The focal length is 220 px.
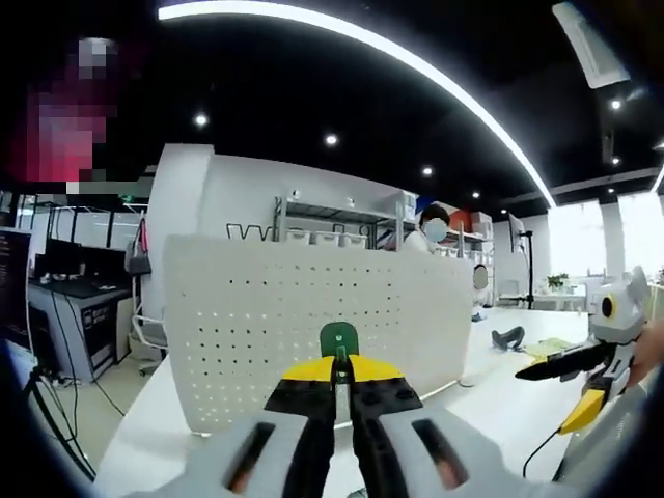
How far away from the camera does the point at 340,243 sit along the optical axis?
246.8 centimetres

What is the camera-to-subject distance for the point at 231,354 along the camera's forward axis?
0.291 meters

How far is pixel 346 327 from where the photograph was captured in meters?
0.135

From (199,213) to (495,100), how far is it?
3790mm

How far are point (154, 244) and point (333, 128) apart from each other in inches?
103.49

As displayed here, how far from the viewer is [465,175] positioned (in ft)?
11.430

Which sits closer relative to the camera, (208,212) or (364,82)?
(364,82)

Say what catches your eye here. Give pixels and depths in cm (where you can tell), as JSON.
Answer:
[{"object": "plate stand shelving racks", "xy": [332, 223], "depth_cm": 305.9}, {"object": "person", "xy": [431, 230]}, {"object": "white perforated mounting plate", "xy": [311, 311], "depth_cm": 34.9}, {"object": "small green hook", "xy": [338, 337], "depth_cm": 13.4}]

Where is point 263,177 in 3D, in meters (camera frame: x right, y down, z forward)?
(-1.001, -1.020, 2.702)

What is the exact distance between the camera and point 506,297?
1.587 metres

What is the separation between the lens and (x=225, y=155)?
98.23 inches

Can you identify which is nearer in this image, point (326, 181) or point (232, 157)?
point (232, 157)

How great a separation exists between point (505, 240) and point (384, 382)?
613.9 centimetres

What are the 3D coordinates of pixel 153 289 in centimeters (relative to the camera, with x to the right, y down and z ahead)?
(-202.5, 39.4, 174.9)

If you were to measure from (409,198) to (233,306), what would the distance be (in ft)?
10.176

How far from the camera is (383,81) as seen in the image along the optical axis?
1756 millimetres

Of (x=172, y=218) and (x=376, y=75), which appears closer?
(x=376, y=75)

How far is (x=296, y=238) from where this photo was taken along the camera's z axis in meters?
2.273
